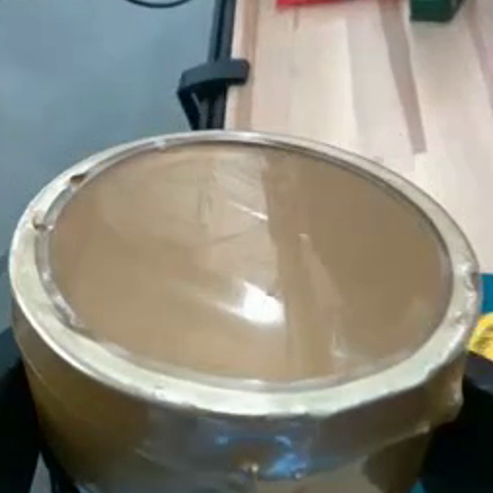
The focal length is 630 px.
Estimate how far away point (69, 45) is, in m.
2.437
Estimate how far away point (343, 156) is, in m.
0.099
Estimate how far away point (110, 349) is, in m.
0.070
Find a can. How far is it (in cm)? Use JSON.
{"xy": [238, 349], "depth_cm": 7.2}
